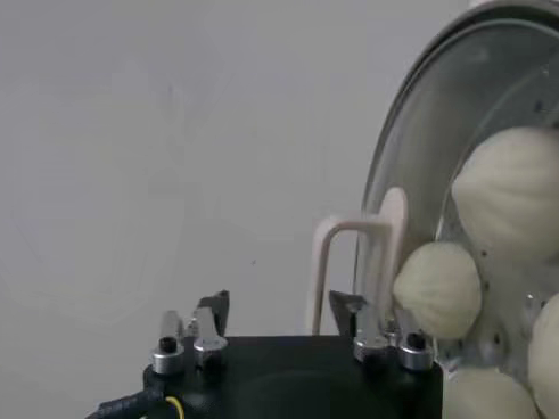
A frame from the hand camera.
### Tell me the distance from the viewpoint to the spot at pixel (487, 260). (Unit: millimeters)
It's roughly 269 mm from the lens.

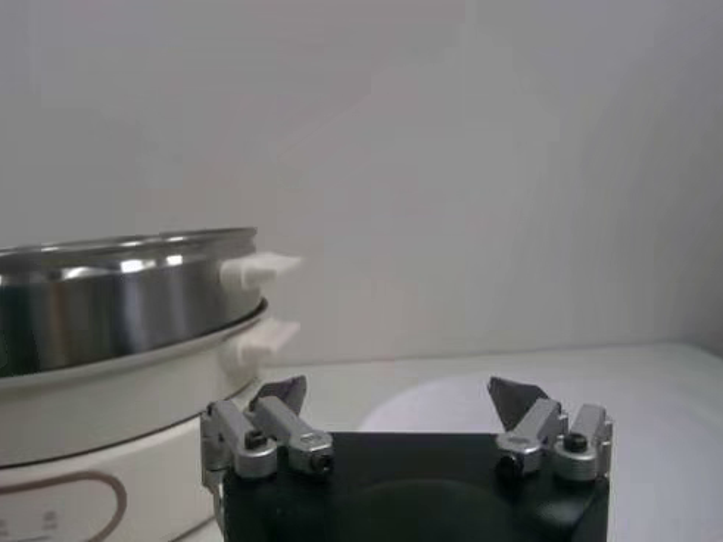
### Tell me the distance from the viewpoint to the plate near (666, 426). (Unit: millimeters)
It's roughly 447 mm from the lens.

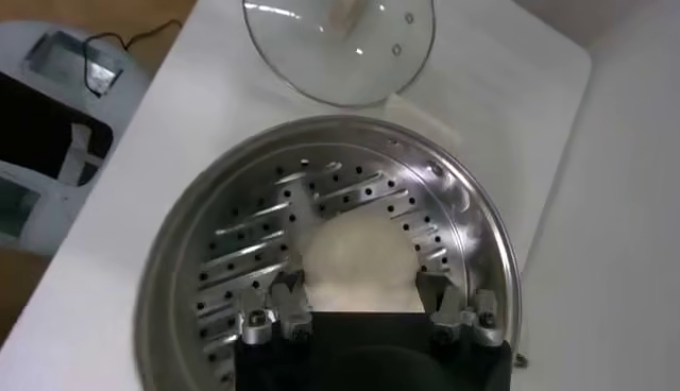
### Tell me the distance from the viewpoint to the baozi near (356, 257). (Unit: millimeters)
It's roughly 235 mm from the lens.

